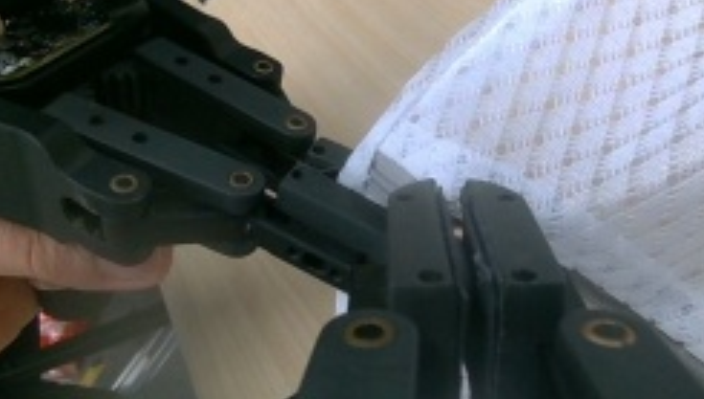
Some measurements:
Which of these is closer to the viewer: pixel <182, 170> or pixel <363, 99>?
pixel <182, 170>
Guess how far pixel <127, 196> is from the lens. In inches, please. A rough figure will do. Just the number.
5
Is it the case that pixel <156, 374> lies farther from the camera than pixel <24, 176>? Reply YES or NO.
YES.
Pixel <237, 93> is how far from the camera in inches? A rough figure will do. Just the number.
6
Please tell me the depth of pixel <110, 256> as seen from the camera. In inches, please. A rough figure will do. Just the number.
5
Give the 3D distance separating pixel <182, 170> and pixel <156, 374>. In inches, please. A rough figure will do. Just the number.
54
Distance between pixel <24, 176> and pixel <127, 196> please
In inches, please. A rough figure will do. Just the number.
1
